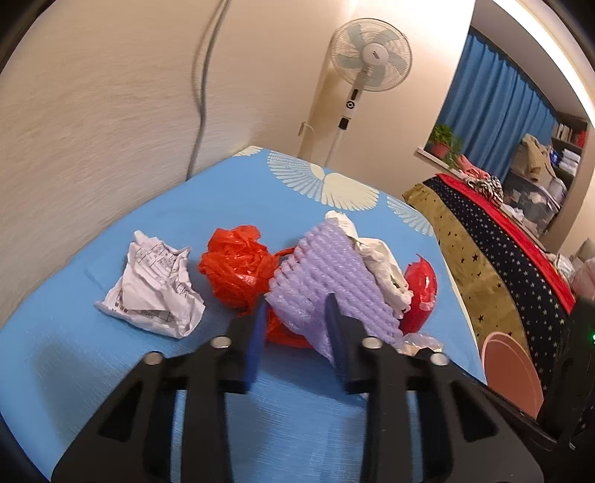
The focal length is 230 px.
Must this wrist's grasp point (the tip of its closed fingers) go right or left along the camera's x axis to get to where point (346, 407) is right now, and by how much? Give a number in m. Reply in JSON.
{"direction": "right", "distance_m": 0.036}

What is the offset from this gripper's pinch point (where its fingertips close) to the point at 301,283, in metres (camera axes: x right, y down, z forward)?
(0.003, -0.013, -0.009)

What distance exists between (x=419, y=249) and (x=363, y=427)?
0.320 meters

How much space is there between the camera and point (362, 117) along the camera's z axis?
4.140 ft

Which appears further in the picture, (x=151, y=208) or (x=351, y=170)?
(x=351, y=170)

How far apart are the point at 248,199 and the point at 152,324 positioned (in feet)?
0.760

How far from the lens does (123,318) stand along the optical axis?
12.5 centimetres

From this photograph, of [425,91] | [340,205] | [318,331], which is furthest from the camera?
[425,91]

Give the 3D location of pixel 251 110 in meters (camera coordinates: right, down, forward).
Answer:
(-0.101, -0.291, 0.437)

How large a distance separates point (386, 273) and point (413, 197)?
3.497ft

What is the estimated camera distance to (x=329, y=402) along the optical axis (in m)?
0.135

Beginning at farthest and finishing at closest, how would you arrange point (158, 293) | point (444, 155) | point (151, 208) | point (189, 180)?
point (444, 155), point (189, 180), point (151, 208), point (158, 293)

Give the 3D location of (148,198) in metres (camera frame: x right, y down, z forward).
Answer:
(-0.191, -0.056, 0.247)

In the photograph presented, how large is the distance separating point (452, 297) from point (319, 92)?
1373mm

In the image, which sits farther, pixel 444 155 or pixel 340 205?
pixel 444 155

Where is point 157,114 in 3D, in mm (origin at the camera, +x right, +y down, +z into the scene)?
(-156, -144, 192)

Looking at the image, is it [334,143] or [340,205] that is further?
[334,143]

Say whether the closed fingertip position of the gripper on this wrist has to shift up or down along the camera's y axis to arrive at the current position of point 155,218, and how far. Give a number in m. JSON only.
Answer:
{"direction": "up", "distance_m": 0.062}

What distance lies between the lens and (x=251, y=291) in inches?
5.97

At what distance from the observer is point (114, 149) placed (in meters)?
0.155

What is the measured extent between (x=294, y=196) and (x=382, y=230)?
167 millimetres

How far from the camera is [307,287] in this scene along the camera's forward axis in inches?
4.84

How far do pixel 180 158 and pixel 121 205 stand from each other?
117mm

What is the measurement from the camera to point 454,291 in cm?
30.1

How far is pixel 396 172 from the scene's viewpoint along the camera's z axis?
143.0cm

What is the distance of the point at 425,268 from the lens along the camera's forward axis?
0.200 m

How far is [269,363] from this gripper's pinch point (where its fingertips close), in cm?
6.0
